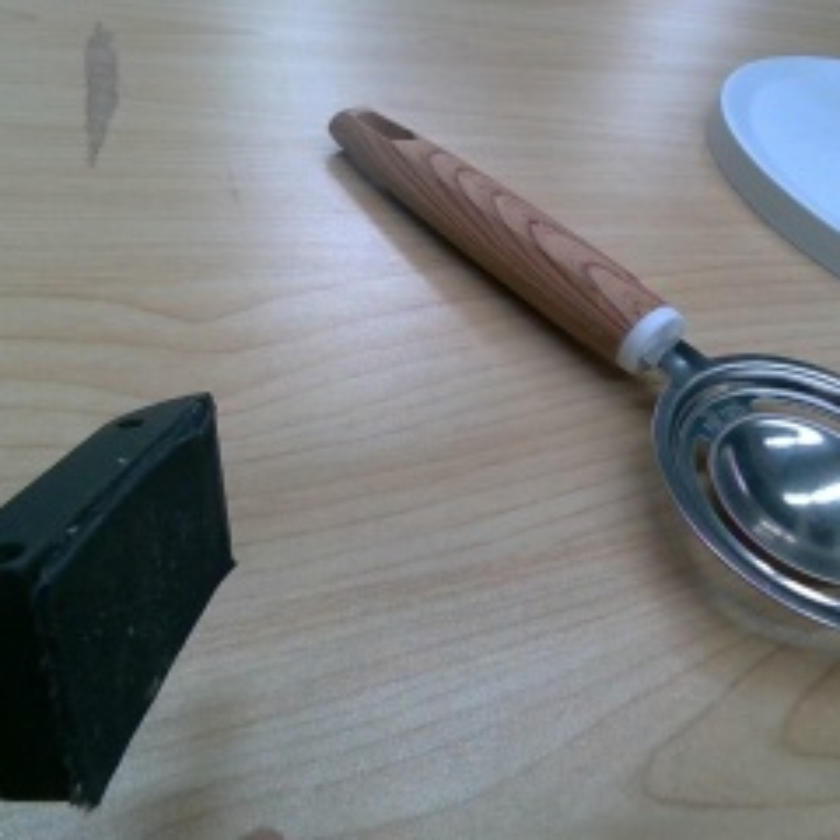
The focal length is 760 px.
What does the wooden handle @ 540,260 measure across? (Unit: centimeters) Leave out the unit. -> 1.9
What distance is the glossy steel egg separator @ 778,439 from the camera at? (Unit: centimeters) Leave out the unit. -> 15.9
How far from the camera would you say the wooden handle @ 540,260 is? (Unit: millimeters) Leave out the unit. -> 182
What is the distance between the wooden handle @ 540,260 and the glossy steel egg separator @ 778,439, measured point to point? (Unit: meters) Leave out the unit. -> 0.068
